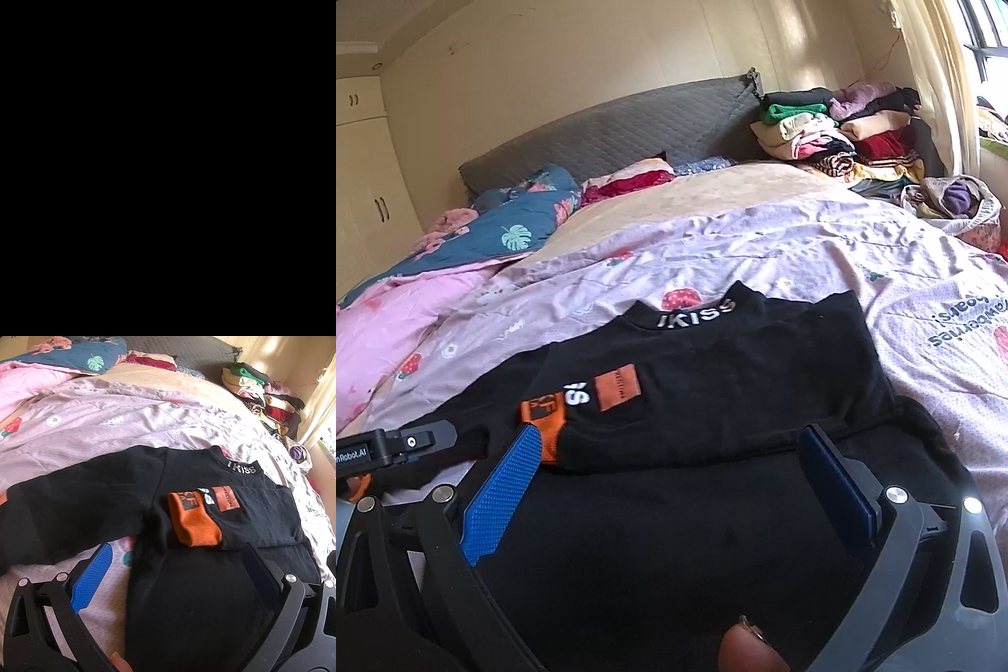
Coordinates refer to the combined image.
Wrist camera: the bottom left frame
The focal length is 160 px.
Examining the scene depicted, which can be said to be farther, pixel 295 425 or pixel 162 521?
pixel 295 425

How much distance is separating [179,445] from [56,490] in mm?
255

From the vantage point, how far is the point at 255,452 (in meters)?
0.46

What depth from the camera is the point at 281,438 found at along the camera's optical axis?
4.294 feet

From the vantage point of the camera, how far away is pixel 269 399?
114.6cm

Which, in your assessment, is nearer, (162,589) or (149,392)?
(162,589)

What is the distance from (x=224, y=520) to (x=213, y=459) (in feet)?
0.47

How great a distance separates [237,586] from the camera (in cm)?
17.3

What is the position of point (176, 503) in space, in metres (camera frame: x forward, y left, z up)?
(0.213, -0.012, 0.000)

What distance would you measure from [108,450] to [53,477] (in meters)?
0.11

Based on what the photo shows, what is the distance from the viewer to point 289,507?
31.7cm

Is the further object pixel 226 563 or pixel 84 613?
pixel 226 563

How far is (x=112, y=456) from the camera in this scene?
0.23 meters

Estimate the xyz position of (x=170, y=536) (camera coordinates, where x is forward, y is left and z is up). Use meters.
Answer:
(0.197, -0.002, -0.040)

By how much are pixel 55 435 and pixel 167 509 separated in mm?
256

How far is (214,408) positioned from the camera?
542mm

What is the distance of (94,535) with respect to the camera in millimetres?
162

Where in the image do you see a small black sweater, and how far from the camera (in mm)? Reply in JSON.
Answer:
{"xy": [191, 517], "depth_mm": 215}
